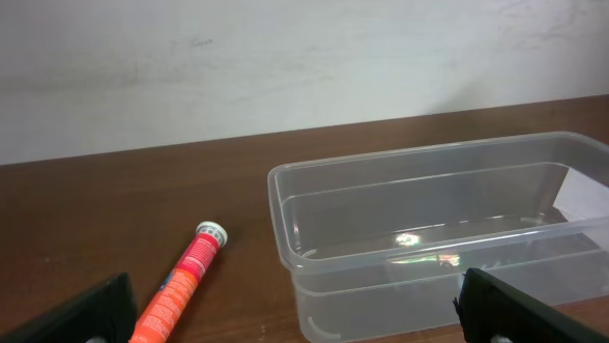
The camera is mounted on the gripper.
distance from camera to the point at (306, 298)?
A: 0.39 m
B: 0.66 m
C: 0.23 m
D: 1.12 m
C: 0.23 m
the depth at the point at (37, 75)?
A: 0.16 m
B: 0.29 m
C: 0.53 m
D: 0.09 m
C: 0.53 m
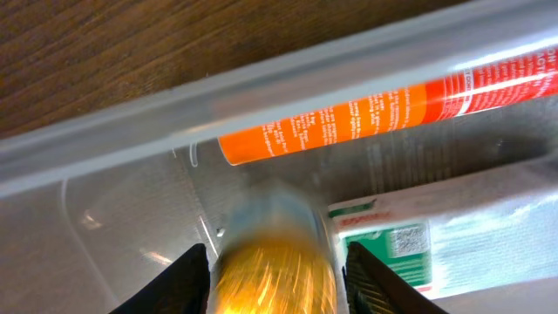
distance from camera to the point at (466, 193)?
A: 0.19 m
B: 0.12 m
B: 0.12 m
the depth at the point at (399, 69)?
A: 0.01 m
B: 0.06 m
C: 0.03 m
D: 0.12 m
D: 0.12 m
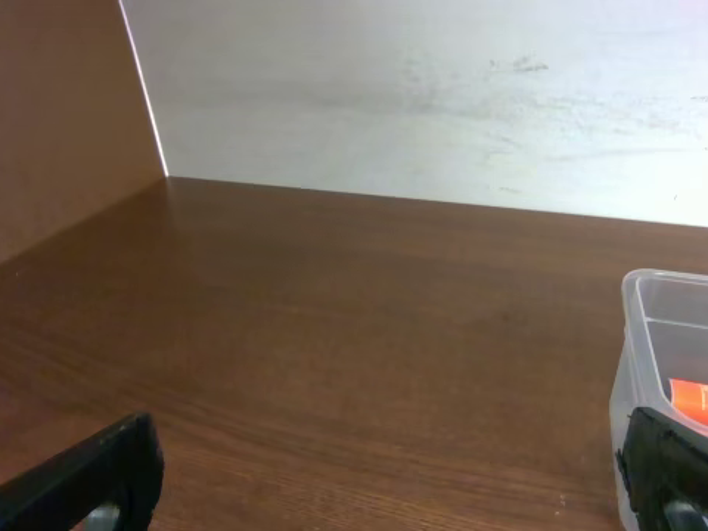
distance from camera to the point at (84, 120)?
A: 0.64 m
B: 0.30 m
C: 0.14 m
A: 0.64 m
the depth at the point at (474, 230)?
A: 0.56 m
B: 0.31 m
A: 0.56 m
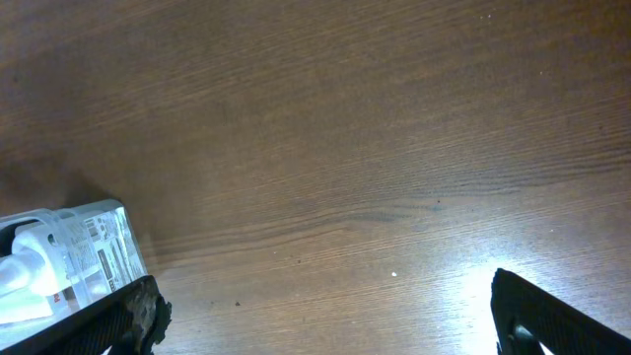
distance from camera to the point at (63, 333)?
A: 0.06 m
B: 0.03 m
A: 0.06 m
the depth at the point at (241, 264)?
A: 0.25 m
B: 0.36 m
B: 0.36 m
